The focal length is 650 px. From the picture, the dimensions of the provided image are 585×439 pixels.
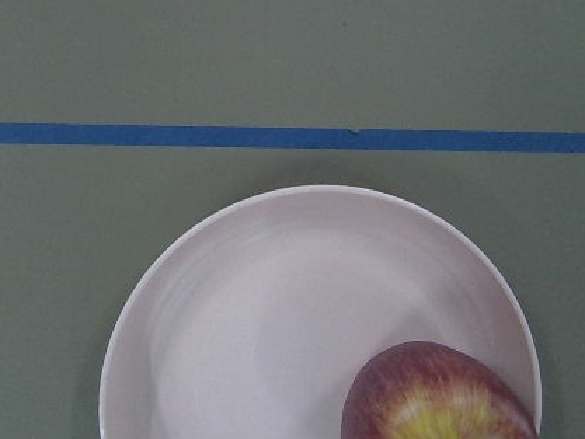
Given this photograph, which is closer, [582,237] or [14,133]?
[14,133]

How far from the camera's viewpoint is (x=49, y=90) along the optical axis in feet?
1.004

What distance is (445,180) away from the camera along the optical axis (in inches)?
12.70

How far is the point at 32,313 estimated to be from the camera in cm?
31.6

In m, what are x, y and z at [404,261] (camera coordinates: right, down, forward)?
(0.054, 0.020, 0.319)

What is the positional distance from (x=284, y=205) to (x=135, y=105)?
0.087 meters

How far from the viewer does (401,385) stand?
272 mm

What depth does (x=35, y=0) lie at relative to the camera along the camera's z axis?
0.301 metres

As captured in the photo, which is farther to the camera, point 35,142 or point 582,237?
point 582,237

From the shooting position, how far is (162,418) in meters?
0.320

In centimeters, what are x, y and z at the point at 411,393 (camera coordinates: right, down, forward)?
(4.7, 6.9, 26.7)

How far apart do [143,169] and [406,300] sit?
0.468 feet

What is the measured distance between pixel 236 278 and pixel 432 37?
15.1 centimetres

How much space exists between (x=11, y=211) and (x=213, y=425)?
14.3 centimetres

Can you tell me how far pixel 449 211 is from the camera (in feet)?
1.064

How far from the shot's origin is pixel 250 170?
0.316 meters

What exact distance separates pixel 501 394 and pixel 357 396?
2.36 inches

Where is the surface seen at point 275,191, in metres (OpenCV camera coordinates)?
(-0.008, -0.013, 0.292)

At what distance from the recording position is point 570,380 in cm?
33.6

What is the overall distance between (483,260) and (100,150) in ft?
0.613

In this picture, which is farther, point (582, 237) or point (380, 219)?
point (582, 237)
